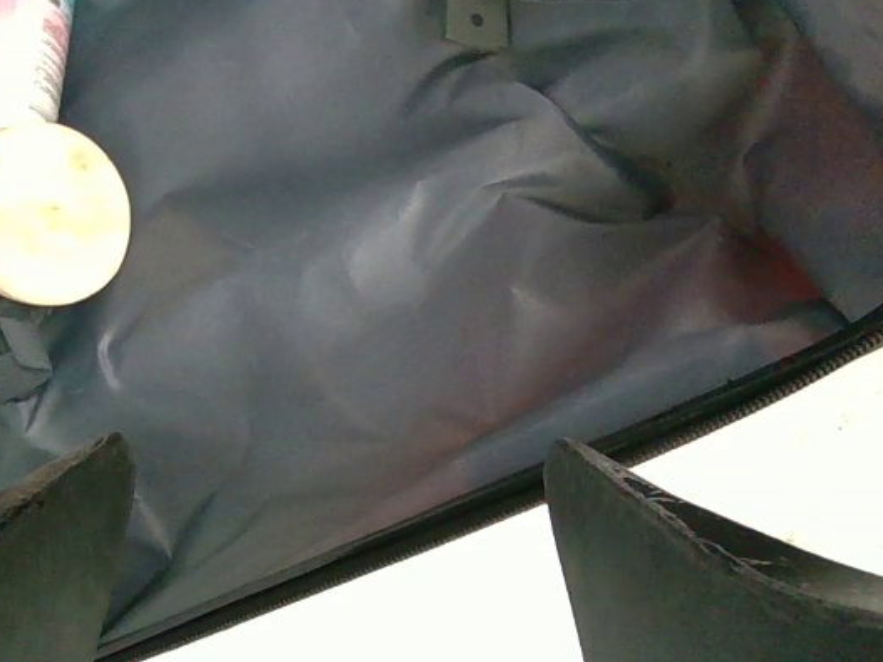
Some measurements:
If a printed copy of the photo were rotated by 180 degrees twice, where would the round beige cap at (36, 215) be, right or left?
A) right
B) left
B
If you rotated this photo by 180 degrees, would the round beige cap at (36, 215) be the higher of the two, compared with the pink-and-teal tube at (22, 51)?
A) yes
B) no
A
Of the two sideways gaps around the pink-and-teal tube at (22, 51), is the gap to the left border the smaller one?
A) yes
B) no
A
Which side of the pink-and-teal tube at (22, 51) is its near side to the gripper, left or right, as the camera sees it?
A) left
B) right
B
